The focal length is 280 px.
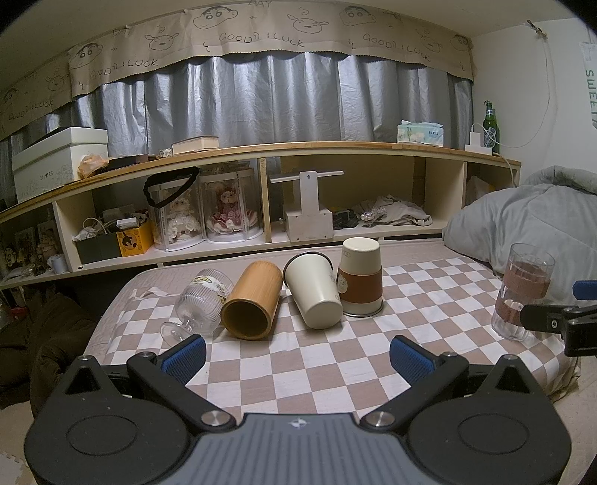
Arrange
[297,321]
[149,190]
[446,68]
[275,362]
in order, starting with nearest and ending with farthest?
1. [275,362]
2. [297,321]
3. [149,190]
4. [446,68]

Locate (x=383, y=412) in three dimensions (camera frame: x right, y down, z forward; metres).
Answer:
(0.022, 0.036, 0.063)

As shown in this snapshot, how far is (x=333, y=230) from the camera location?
0.893 m

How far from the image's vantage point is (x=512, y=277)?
30.6cm

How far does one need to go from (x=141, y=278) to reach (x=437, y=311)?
735mm

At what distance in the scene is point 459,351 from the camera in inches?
12.86

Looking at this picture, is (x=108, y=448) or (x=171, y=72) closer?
(x=108, y=448)

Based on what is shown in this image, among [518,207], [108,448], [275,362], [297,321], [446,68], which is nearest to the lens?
[108,448]

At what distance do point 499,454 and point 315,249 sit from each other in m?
0.783

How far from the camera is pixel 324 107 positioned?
949mm

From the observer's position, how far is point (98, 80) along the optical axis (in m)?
0.706

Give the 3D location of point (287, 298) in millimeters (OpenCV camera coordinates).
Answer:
(-18, 44, 475)

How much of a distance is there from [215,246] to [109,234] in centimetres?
38.0

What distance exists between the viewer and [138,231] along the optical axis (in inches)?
30.99

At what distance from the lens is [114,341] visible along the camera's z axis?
37.5cm

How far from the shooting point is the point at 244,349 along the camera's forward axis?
368mm

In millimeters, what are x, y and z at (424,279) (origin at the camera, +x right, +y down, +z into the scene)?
(244, 14, 502)

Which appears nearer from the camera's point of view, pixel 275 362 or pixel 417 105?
pixel 275 362

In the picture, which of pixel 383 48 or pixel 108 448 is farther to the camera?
pixel 383 48

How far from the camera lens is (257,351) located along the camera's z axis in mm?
363

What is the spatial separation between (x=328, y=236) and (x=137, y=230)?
0.608 meters

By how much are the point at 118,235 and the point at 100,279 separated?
0.178m

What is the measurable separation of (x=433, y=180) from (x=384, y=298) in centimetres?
81.2
